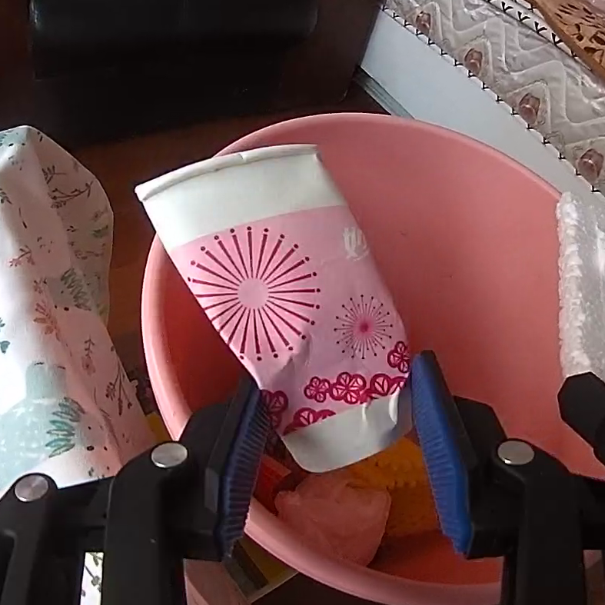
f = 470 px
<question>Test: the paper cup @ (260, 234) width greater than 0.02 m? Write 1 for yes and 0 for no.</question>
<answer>1</answer>
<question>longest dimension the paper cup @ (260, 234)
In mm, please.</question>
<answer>roughly 85 mm</answer>
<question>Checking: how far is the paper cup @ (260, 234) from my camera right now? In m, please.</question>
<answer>roughly 0.115 m</answer>
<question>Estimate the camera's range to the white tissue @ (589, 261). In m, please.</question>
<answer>roughly 0.173 m</answer>
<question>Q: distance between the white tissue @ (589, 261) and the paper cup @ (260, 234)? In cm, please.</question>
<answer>roughly 13.3 cm</answer>
